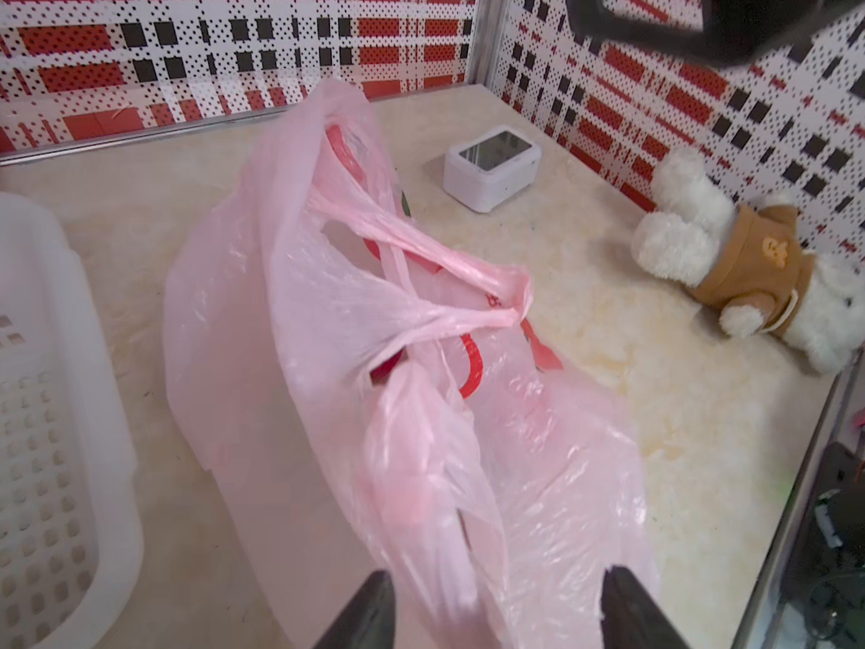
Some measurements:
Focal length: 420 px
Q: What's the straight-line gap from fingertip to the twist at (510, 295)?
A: 6.1 inches
